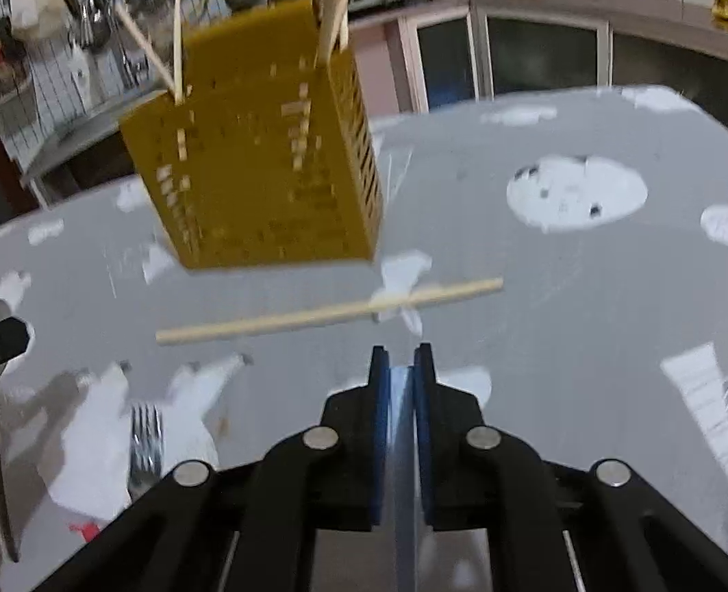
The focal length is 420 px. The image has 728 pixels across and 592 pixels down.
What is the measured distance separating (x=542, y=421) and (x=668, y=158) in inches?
10.88

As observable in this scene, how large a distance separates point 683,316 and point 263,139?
0.260 m

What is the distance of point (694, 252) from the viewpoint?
211mm

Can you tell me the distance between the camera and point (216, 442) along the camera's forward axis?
0.665ft

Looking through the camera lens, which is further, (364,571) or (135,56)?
(135,56)

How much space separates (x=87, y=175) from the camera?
38.04 inches

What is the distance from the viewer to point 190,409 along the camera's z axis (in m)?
0.220

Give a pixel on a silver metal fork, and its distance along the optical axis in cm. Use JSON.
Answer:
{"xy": [146, 445], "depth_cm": 20.8}

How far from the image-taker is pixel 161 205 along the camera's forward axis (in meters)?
0.273

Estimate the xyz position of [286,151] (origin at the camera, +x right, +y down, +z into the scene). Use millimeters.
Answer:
(-46, -82, 232)

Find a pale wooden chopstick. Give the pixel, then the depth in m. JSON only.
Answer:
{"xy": [328, 311], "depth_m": 0.252}

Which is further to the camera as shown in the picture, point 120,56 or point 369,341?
point 120,56

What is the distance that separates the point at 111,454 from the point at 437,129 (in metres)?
0.378

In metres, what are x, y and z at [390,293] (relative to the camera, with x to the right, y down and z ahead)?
(0.016, -0.001, 0.251)

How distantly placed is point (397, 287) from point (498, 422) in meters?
0.106

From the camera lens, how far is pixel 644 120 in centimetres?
33.3

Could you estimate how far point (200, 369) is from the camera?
0.240 m

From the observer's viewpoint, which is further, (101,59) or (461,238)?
(101,59)

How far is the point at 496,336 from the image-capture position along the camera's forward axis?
0.212m
